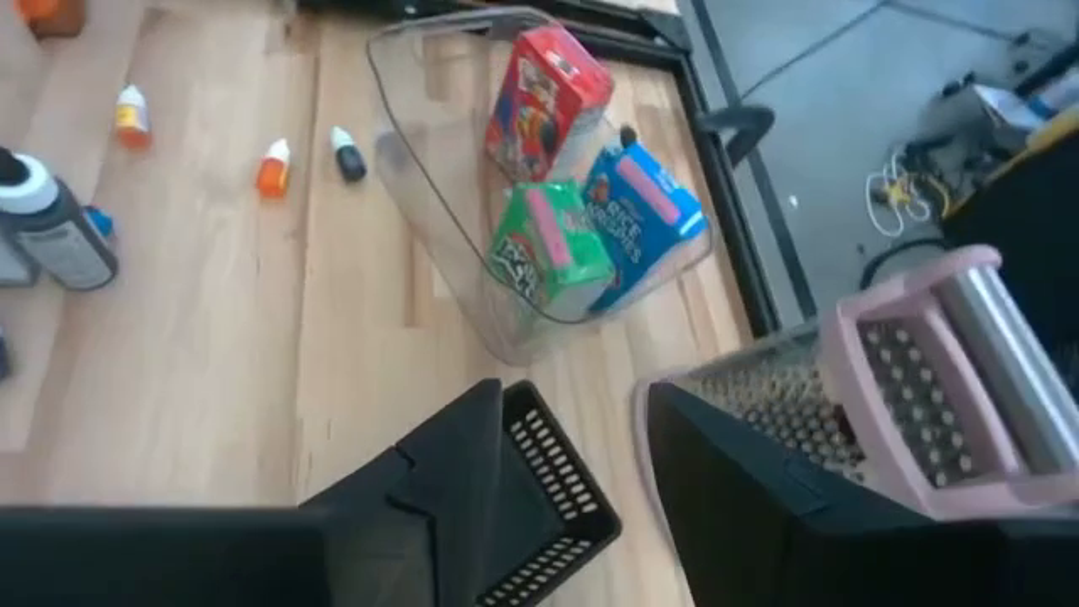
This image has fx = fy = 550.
- Where is the green packet located with respect to the camera? Answer as x, y, z in cm, with axes x right, y down, z forward.
= (0.8, -2.8, 31.5)
- With axes x right, y down, z forward, give the vector in cm that goes from the camera to the small orange-and-white vial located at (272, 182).
= (-19.4, -9.2, 40.3)
